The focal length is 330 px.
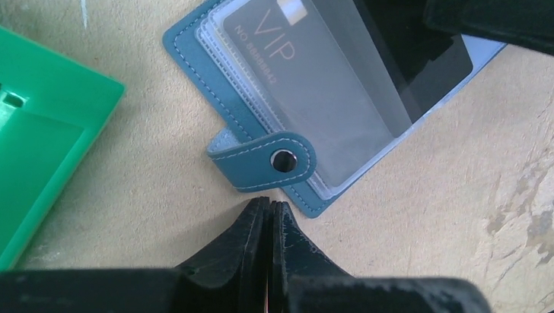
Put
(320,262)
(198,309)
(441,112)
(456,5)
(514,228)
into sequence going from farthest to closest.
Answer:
1. (514,228)
2. (441,112)
3. (456,5)
4. (320,262)
5. (198,309)

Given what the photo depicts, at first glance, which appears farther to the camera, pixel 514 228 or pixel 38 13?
pixel 514 228

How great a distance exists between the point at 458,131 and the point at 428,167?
2.6cm

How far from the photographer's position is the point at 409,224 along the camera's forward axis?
18.5cm

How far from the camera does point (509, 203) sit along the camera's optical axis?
20.7 centimetres

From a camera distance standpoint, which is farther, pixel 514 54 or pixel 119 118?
pixel 514 54

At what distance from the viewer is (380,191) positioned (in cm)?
17.2

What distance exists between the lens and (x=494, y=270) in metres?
0.220

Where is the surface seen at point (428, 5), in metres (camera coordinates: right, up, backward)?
(0.053, 0.053, -0.112)

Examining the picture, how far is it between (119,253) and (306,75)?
108 mm

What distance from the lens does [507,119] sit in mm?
187

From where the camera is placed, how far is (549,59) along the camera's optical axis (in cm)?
18.5

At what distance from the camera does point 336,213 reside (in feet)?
0.548

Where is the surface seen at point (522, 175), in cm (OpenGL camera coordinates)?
(15.9, -1.3, -20.4)

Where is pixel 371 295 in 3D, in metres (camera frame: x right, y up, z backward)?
(0.009, -0.014, -0.032)

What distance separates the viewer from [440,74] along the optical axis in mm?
149

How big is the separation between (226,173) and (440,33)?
113mm

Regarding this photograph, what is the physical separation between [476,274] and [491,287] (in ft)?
0.072

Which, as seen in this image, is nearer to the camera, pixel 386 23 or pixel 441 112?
pixel 386 23

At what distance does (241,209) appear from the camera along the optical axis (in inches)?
5.93

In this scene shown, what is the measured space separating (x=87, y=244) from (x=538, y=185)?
0.867 ft

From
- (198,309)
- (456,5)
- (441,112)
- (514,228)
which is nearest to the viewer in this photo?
(198,309)

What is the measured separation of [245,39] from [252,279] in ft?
0.282
